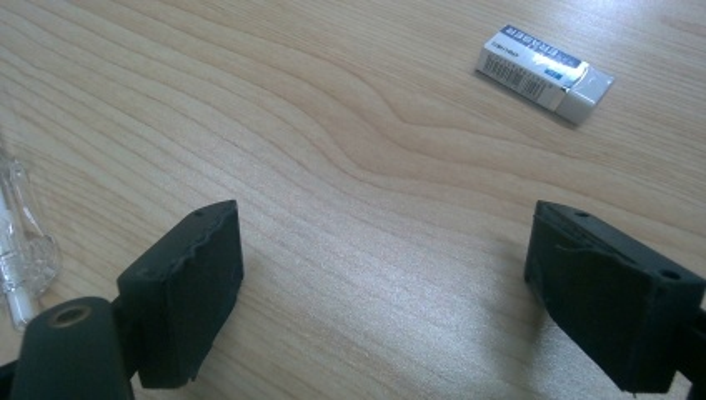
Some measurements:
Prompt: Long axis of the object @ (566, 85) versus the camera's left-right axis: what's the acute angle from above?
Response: 40°

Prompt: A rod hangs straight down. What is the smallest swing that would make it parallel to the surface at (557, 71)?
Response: 84°

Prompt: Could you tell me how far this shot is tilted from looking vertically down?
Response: 28°

